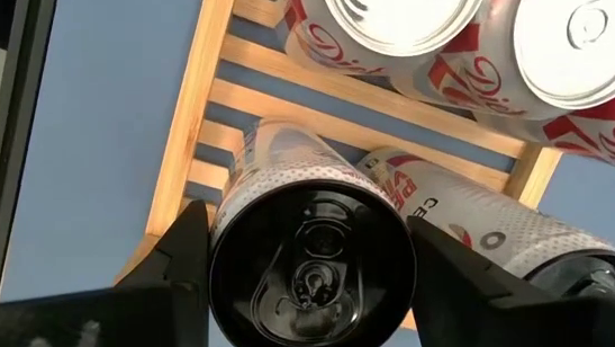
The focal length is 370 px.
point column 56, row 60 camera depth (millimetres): 208
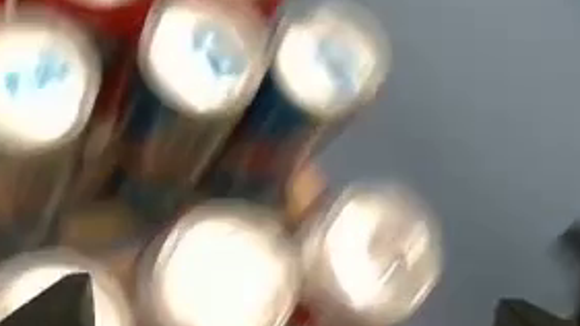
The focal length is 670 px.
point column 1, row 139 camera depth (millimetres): 223
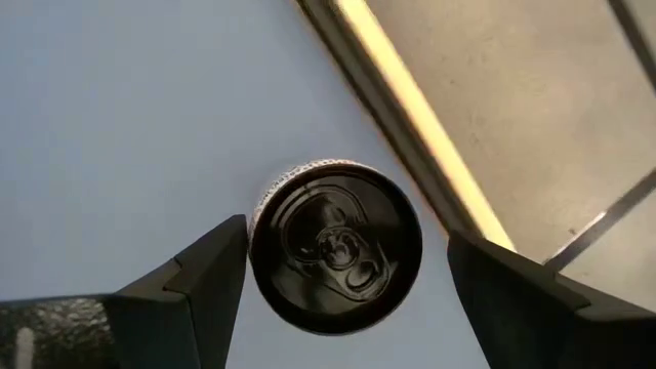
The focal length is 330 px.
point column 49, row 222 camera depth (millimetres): 237
